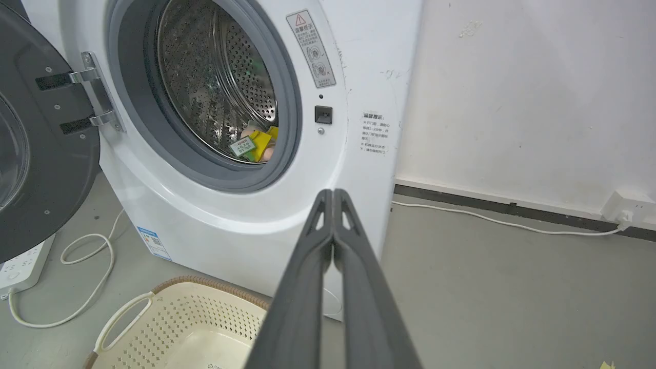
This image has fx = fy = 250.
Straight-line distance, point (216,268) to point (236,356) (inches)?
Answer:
7.7 in
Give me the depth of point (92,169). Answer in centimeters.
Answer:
44.4 cm
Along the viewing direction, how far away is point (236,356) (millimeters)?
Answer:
514 mm
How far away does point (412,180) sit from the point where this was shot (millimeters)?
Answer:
905 mm
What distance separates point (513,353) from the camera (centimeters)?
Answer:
51.5 cm
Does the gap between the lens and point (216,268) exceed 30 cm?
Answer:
yes
